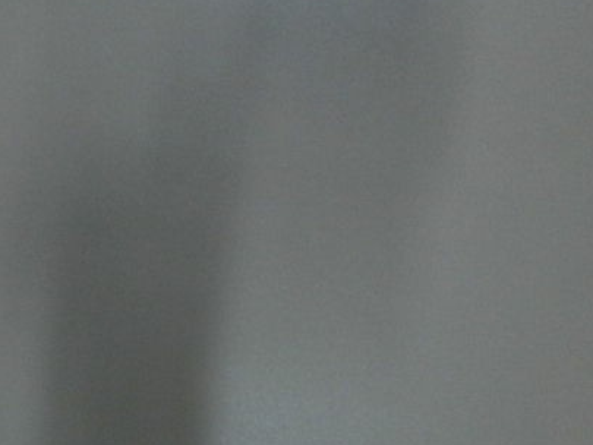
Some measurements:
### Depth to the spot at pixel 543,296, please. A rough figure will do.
Approx. 40 cm.

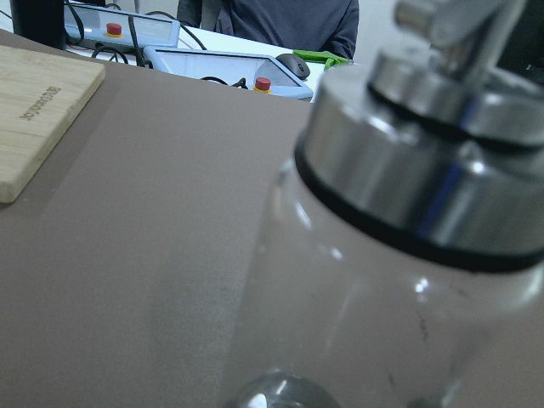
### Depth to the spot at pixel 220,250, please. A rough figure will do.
Approx. 27 cm.

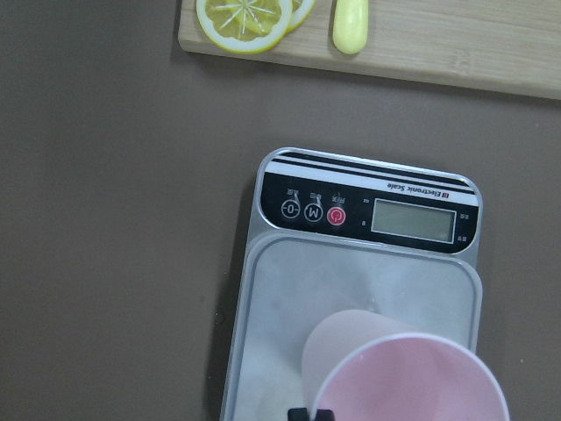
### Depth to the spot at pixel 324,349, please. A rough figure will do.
Approx. 20 cm.

